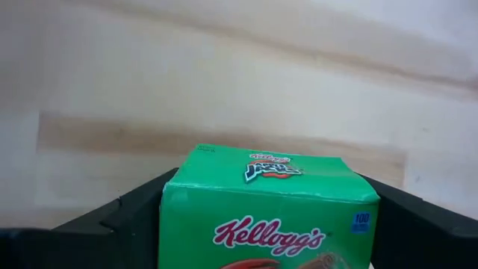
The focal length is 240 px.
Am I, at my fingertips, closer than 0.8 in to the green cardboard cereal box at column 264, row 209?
No.
